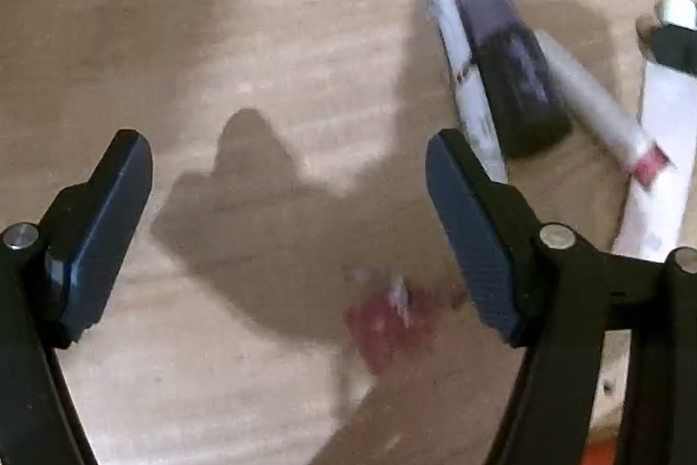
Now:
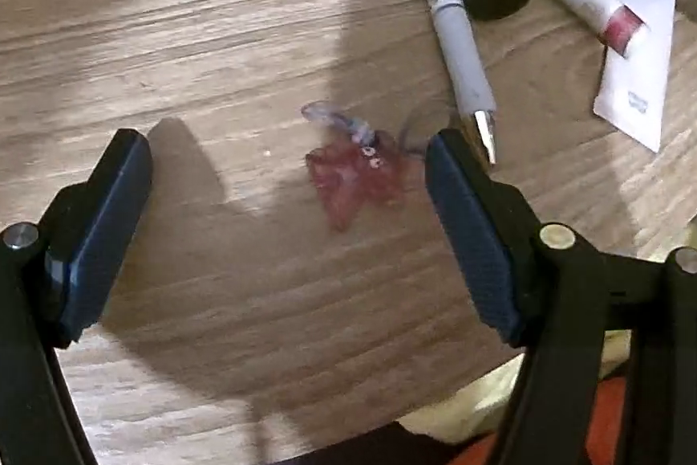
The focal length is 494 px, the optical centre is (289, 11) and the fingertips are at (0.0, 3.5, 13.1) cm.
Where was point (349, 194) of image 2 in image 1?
[382, 343]
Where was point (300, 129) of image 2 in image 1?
[340, 288]
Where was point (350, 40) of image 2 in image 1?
[390, 189]
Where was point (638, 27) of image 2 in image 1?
[664, 167]
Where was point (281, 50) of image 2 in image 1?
[323, 203]
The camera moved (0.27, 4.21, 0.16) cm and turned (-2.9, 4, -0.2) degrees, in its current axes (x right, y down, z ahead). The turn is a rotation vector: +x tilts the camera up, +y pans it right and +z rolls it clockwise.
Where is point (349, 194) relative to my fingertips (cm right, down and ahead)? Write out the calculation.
Same point in image 1: (382, 343)
Lens distortion: too large to triangulate
Depth by eye ≈ 12.5 cm
Right of the camera ≈ 1.6 cm
Down from the camera ≈ 4.9 cm
From the fingertips = (right, down, depth) - fingertips = (1.6, 4.9, 12.5) - (0.0, 3.5, 13.1) = (1.6, 1.4, -0.6) cm
Between the fingers? maybe
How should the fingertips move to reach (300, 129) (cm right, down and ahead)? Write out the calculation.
Same point in image 1: (340, 288)
Lens distortion: too large to triangulate
Depth by eye ≈ 13.6 cm
Right of the camera = (x - centre x) · depth / focal length = (300 - 289) · 13.6 / 494 = 0.3 cm
Down from the camera = (y - centre y) · depth / focal length = (129 - 11) · 13.6 / 494 = 3.2 cm
From the fingertips = (right, down, depth) - fingertips = (0.3, 3.2, 13.6) - (0.0, 3.5, 13.1) = (0.3, -0.3, 0.5) cm
Between the fingers? maybe
